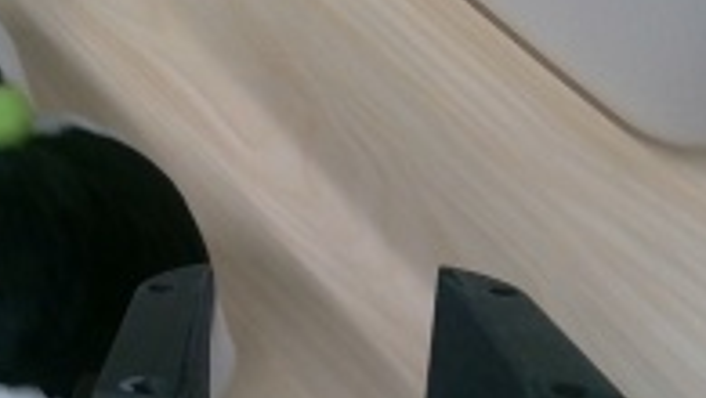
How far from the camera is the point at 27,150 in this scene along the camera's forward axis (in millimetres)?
168

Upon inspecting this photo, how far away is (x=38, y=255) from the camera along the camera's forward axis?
15.3 cm

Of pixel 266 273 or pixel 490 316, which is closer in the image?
pixel 490 316

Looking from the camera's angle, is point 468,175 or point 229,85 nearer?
point 468,175

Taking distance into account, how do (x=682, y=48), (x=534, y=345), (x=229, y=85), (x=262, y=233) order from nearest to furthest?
1. (x=534, y=345)
2. (x=682, y=48)
3. (x=262, y=233)
4. (x=229, y=85)

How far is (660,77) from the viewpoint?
9.36 inches

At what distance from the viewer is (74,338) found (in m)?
0.156

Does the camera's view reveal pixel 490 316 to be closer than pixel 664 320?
Yes

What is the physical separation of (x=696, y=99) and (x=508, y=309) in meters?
0.162

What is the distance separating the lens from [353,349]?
25.3cm

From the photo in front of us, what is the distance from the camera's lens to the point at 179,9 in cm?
32.1

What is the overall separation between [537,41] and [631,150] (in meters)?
0.047

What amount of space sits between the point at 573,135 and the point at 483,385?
8.02 inches

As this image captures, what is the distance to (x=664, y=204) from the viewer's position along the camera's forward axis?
265 millimetres

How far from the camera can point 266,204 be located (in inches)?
10.96

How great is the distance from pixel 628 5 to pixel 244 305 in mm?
144

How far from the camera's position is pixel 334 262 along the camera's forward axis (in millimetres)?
267

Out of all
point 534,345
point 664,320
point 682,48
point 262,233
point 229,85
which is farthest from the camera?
point 229,85

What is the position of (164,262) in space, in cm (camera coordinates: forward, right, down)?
(17.5, -4.3, 1.4)

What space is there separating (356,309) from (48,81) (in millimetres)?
160

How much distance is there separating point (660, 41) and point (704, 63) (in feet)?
0.043

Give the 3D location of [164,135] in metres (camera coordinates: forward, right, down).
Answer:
(0.295, -0.072, -0.024)

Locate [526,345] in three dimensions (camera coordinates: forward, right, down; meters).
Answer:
(0.086, 0.018, 0.016)
